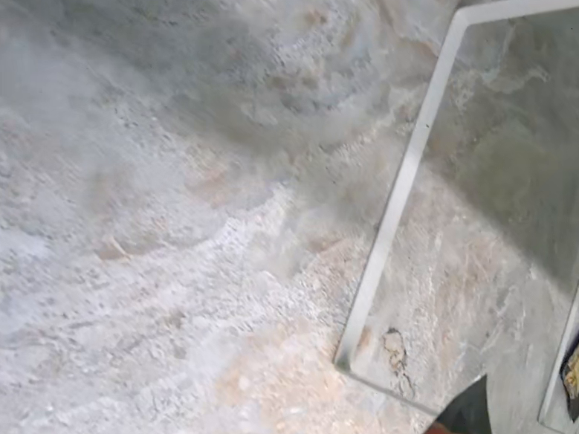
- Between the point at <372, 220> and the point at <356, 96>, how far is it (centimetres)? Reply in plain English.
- The Euclidean distance from the point at <356, 96> to the point at <372, 220> measures 5.9 centimetres.
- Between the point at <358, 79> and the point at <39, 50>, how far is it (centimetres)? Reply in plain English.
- The Euclidean distance from the point at <39, 50> to the point at <358, 79> measures 12.8 centimetres.
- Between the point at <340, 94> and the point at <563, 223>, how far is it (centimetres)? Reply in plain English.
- The Euclidean distance from the point at <563, 223> to the point at <340, 94> measures 26.9 centimetres.
